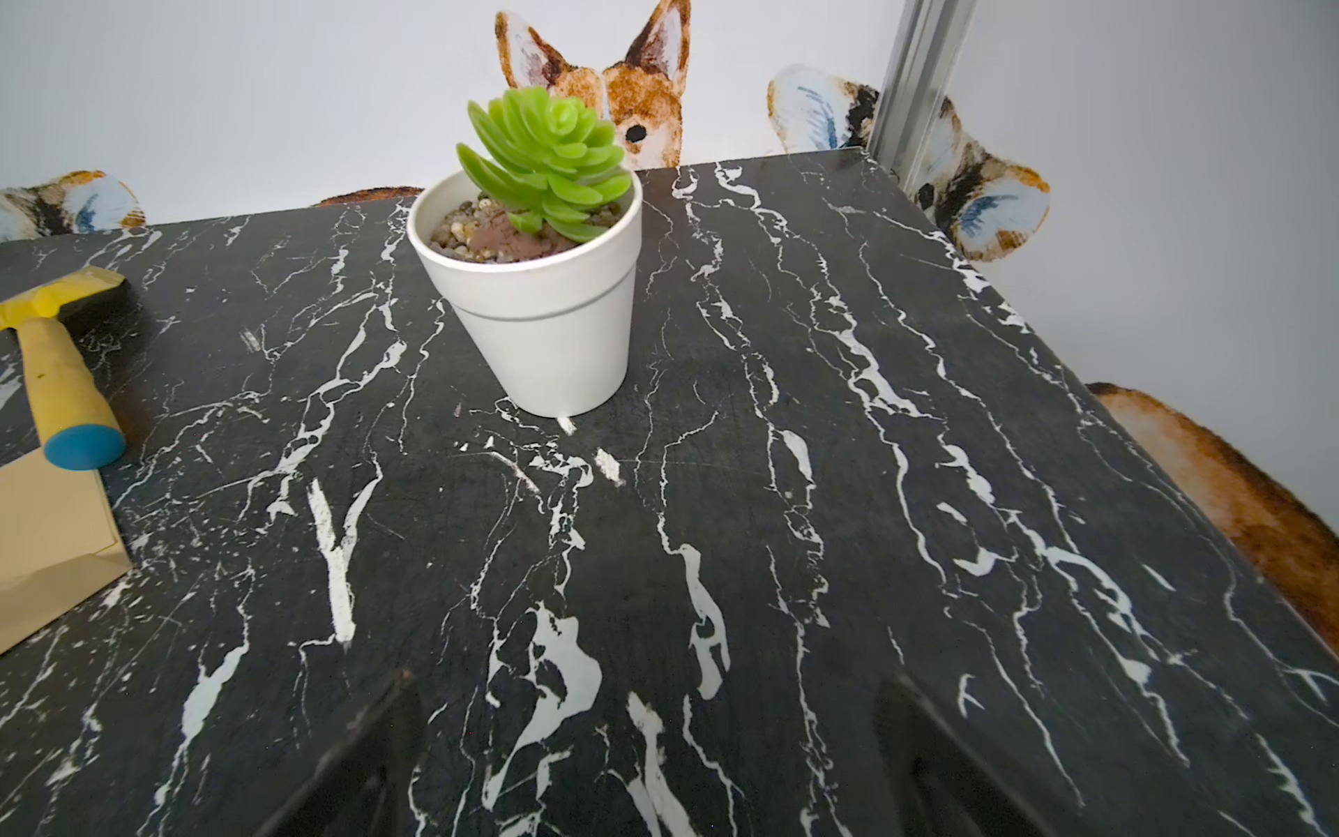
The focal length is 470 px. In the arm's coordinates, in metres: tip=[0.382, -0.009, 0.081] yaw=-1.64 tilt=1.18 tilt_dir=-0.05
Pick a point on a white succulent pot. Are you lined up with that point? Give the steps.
White succulent pot: pixel (535, 304)
Where the gripper would land if lowered vertically: (662, 752)
Error right in the image ≈ -0.043 m
Error up in the image ≈ 0.117 m
Image right, in the arm's axes = (cos(yaw), sin(yaw)) = (cos(-1.64), sin(-1.64)) = (-0.069, -0.998)
Image up, in the arm's axes = (-sin(yaw), cos(yaw)) = (0.998, -0.069)
Move = error right × image right + error up × image up = -0.043 × (-0.069, -0.998) + 0.117 × (0.998, -0.069) = (0.120, 0.035) m
Goal = tip + move = (0.382, -0.009) + (0.120, 0.035) = (0.502, 0.026) m
Distance to move = √(0.120² + 0.035²) = 0.125 m
Lined up (within 0.02 m)? 0.125 ≥ 0.02, so no
